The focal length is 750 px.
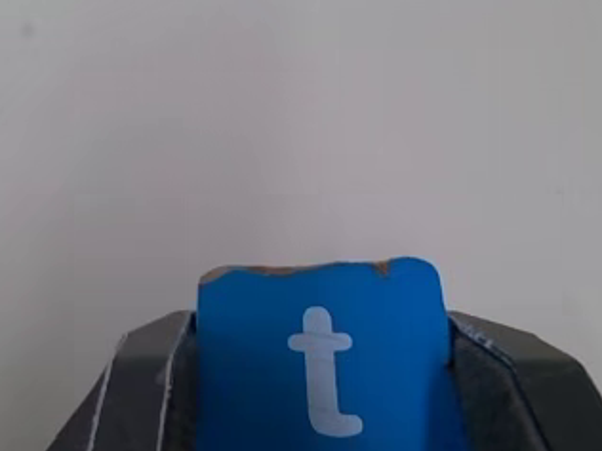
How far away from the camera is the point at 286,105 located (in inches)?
6.41

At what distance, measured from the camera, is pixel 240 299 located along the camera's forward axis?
0.100 meters

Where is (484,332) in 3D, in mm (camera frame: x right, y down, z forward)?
(21, 13, 91)

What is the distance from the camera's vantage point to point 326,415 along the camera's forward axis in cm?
9.1

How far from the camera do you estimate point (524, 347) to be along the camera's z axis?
0.278 feet

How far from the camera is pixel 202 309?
99mm

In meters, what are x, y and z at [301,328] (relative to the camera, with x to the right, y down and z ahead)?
(0.000, 0.013, 0.098)

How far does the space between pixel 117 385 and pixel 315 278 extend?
0.115ft

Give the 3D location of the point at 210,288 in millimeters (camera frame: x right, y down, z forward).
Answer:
(-12, 9, 101)

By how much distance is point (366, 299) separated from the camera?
0.329 feet

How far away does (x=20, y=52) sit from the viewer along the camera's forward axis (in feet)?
0.551

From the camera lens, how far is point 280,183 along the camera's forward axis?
15.0cm

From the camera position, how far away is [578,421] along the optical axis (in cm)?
7.1
